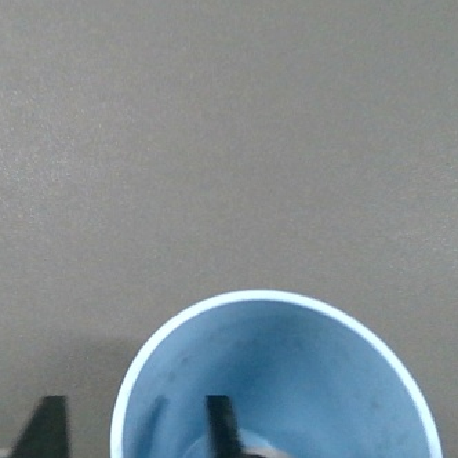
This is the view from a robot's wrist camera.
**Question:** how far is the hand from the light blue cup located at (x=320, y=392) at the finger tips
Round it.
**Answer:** Distance is 0.06 m.

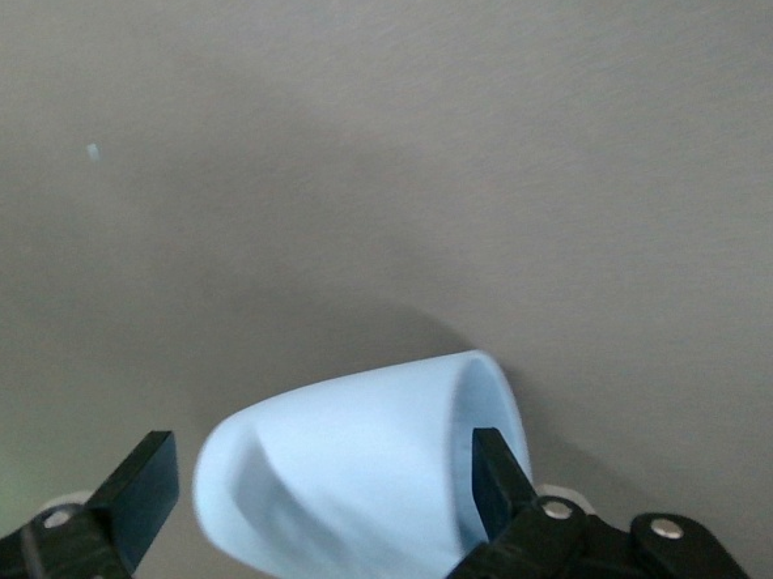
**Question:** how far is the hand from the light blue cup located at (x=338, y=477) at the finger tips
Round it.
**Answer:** Distance is 0.02 m.

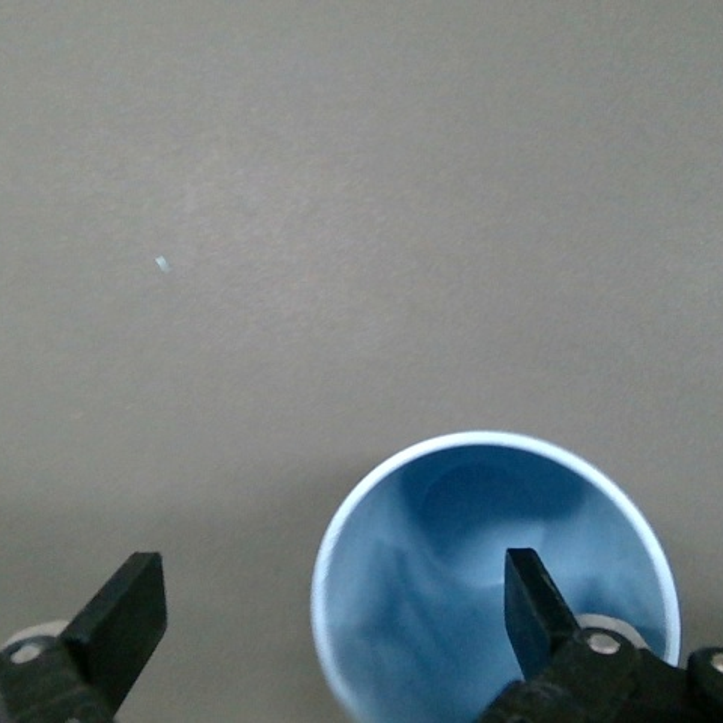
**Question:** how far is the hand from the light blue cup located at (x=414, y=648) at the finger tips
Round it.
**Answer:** Distance is 0.04 m.

